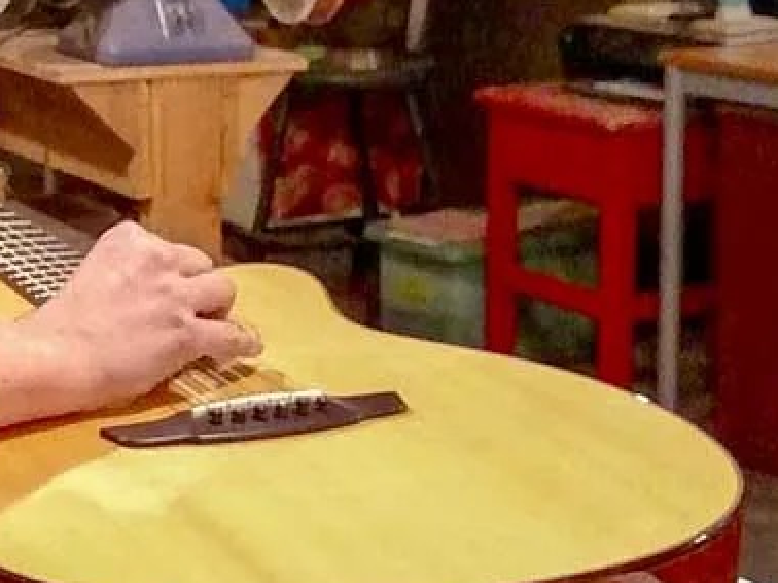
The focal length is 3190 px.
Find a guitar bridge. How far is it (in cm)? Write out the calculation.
Pixel: (258, 419)
Edge pixels: (105, 435), (402, 402)
Span in the image = sqrt((402 - 105)^2 + (435 - 402)^2) = 299 px
Physical span ≈ 15.9 cm
Depth = focal length * physical span / span in the image = 3190 * 15.9 / 299 = 169.6 cm
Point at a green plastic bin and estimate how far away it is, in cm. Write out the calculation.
Pixel: (457, 277)
Edge pixels: (379, 272), (595, 283)
Span in the image = sqrt((595 - 379)^2 + (283 - 272)^2) = 216 px
Physical span ≈ 28.6 cm
Depth = focal length * physical span / span in the image = 3190 * 28.6 / 216 = 422.4 cm
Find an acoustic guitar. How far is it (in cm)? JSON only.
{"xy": [299, 569], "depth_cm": 152.1}
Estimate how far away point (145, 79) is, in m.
2.974
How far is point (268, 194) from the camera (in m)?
4.637
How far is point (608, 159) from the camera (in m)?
3.838
